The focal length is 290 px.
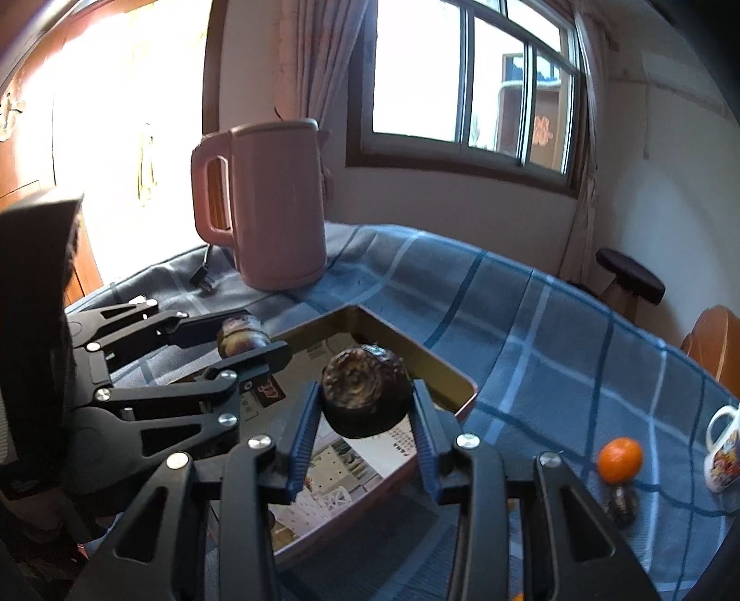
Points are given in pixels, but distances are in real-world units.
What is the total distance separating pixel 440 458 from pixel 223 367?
10.3 cm

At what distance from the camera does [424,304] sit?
34.8 centimetres

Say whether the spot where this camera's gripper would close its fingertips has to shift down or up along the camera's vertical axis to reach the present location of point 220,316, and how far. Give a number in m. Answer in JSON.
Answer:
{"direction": "up", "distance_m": 0.037}

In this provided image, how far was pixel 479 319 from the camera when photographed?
318 millimetres

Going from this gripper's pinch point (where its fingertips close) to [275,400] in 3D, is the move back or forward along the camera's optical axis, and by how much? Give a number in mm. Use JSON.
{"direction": "forward", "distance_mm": 96}

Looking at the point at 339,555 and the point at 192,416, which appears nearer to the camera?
the point at 192,416

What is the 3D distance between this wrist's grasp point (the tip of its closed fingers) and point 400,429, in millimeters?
101

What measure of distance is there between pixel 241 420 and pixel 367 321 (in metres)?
0.14

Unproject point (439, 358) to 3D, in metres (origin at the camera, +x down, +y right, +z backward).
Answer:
(0.033, 0.061, -0.213)

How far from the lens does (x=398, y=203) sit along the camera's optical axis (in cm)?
119.3

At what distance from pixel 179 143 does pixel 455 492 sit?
220.4 cm

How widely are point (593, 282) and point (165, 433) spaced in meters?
2.66

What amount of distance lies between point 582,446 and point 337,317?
0.27 metres

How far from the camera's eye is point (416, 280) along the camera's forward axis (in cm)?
36.9

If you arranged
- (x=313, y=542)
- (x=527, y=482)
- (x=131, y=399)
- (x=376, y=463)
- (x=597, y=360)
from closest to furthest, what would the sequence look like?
(x=527, y=482) → (x=131, y=399) → (x=313, y=542) → (x=376, y=463) → (x=597, y=360)

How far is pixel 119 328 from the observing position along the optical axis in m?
0.12

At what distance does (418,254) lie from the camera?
388 millimetres

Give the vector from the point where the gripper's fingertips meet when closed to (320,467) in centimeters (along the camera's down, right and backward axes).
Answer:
(7.2, -3.0, -5.2)

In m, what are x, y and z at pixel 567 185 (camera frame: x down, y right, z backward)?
(-1.009, 1.581, -1.569)

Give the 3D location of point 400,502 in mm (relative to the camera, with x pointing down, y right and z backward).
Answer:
(126, 27, -161)

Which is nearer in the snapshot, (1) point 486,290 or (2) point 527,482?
(2) point 527,482

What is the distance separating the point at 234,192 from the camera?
0.32 m

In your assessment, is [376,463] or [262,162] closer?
[376,463]

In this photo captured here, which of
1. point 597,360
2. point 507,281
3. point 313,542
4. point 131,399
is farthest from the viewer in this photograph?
point 507,281

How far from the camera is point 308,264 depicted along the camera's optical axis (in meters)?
0.39

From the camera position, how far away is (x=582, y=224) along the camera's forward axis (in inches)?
64.72

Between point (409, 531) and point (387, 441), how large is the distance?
74 millimetres
